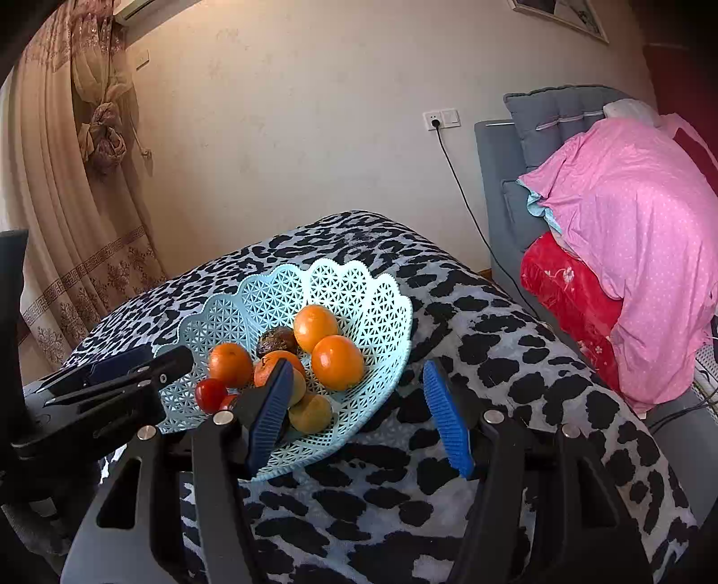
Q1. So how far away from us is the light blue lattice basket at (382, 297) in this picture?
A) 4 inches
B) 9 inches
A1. B

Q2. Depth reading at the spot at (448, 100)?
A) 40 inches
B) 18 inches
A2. A

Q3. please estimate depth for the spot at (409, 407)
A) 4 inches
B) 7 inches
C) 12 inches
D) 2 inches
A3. B

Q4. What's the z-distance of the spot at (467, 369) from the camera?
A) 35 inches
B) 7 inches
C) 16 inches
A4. B

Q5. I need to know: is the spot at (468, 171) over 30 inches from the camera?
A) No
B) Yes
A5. B

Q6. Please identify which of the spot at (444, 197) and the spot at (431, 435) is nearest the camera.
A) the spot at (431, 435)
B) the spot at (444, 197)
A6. A

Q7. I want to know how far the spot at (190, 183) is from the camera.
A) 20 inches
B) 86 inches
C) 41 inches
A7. C

